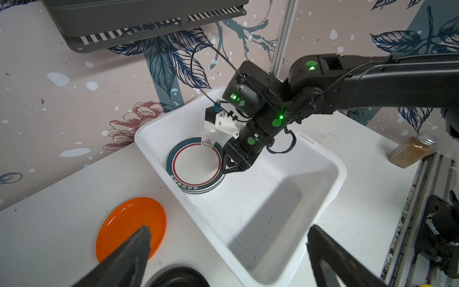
To reach the horizontal middle of the picture, the orange plate at pixel (141, 211) must slide right.
Looking at the gripper, you'd find the black plate at pixel (179, 276) off to the left in this shot.
As viewed by the camera, the white plastic bin at pixel (254, 217) sits, relative to the gripper fingers, on the right.
Toward the white plastic bin at pixel (254, 217), the black plate at pixel (179, 276) must move in the image in this vertical direction: up.
